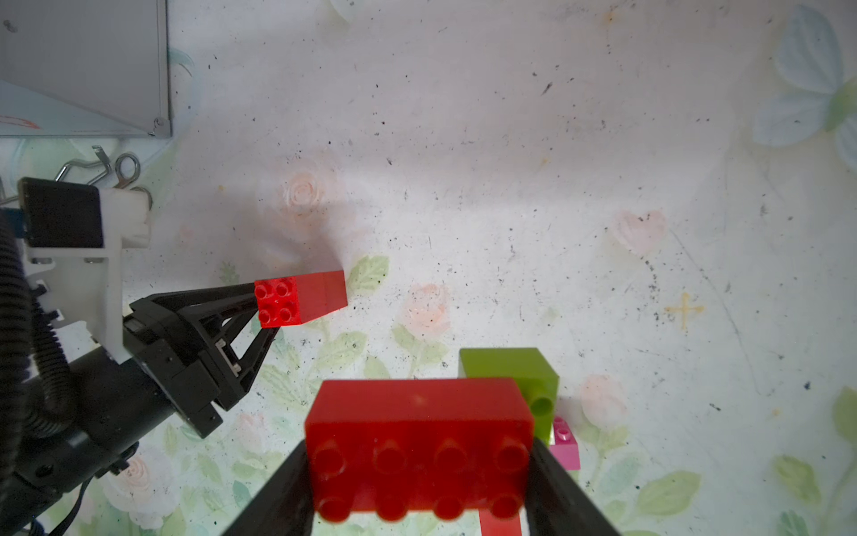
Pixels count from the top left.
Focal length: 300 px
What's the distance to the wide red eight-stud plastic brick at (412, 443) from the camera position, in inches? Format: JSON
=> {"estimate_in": 3.3}
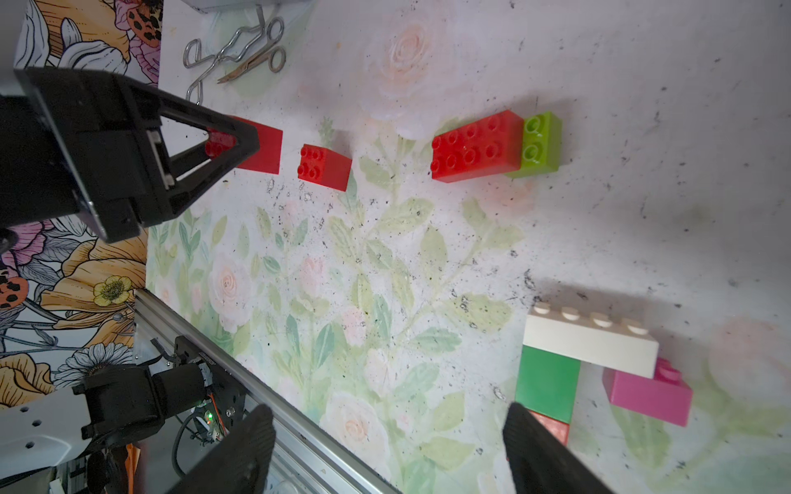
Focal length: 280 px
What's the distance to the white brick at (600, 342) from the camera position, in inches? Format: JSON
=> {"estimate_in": 6.2}
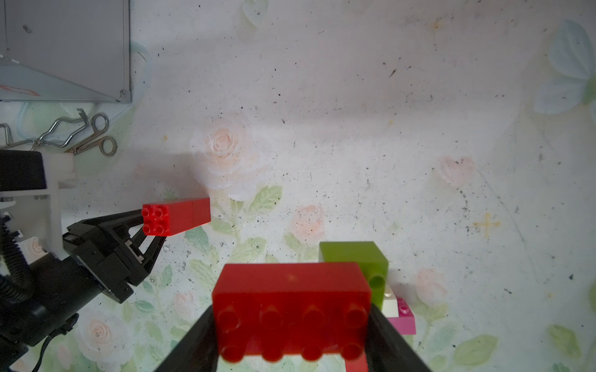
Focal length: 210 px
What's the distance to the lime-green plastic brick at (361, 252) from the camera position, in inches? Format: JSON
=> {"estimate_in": 4.5}
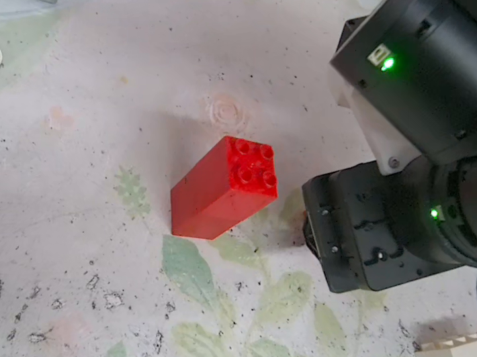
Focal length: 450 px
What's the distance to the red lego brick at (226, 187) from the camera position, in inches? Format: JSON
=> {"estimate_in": 9.7}
